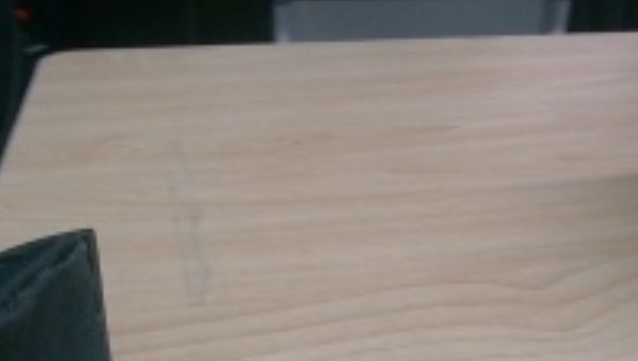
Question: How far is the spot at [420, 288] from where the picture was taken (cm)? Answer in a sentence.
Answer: The depth of the spot at [420, 288] is 25.3 centimeters.

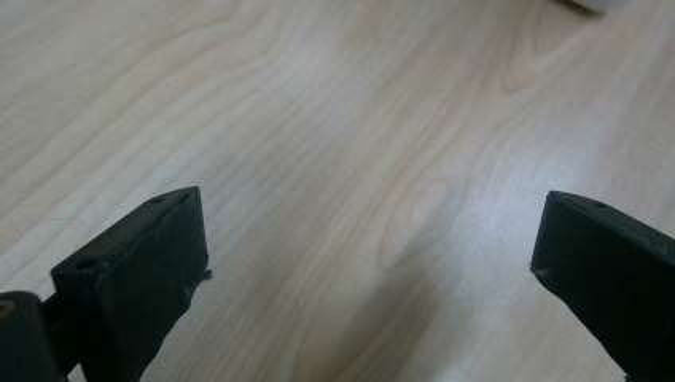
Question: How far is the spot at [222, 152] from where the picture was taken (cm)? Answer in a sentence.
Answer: The depth of the spot at [222, 152] is 13.7 centimeters.

